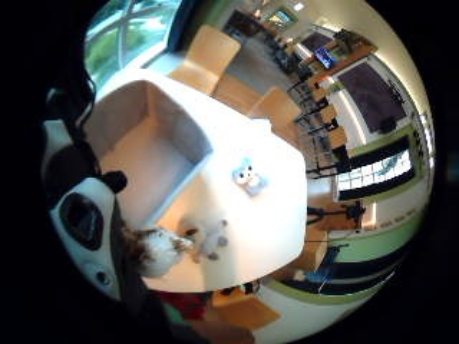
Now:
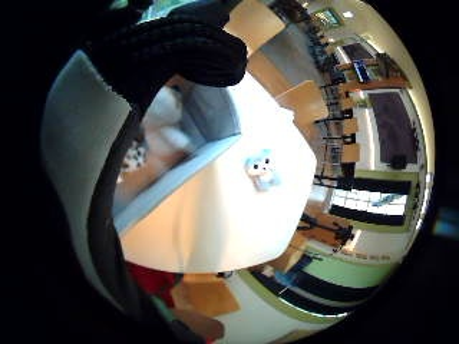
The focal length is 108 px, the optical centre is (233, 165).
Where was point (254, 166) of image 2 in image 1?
[240, 176]
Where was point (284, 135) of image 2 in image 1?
[261, 142]
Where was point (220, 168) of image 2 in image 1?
[211, 184]
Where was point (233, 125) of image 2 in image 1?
[205, 145]
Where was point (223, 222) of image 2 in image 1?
[227, 233]
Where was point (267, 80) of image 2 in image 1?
[239, 99]
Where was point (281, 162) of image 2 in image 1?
[263, 165]
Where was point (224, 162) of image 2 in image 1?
[213, 179]
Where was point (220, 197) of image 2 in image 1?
[218, 209]
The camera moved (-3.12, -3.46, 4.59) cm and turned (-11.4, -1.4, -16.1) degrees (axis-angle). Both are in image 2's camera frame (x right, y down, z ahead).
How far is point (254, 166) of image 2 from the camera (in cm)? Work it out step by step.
Match in image 1: (240, 176)
Lens distortion: small
Without the rotation = (240, 176) rotated by (11.4, 1.4, 16.1) degrees = (242, 157)
Disparity in x = 242 - 254 = -12 px
Pixels from centre = 242 - 233 = 9 px
Depth = (focal length * move right - pixels from centre * move ahead) / disparity = (108 * (-3.12) - 9 * 4.59) / (-12) = (-336.96 - 41.31) / (-12) = -378.27 / (-12) = 31.5 cm
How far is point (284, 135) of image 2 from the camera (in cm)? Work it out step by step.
Match in image 1: (261, 142)
Lens distortion: too large to triangulate
Depth by eye: about 42.7 cm
